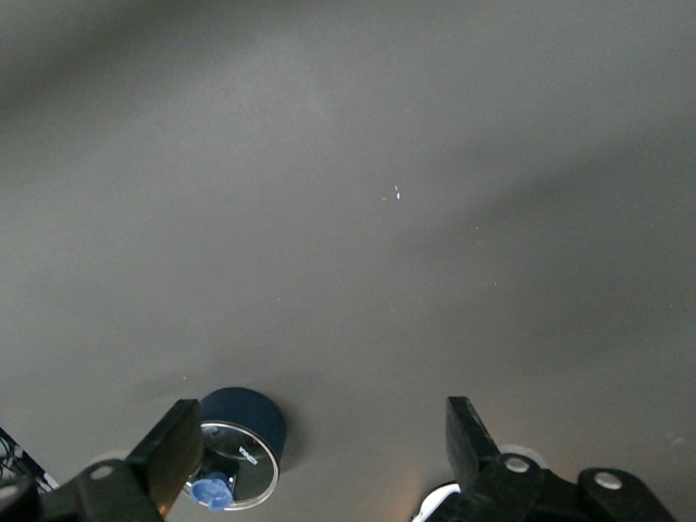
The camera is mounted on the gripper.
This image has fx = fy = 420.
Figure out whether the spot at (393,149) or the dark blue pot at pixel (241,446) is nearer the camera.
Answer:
spot at (393,149)
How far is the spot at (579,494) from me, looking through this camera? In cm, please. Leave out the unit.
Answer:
9.9
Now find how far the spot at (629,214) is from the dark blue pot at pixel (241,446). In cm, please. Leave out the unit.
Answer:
61.2
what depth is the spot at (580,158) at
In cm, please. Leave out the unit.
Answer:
51.2
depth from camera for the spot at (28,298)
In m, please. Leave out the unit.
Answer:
0.640
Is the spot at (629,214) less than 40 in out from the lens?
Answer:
yep
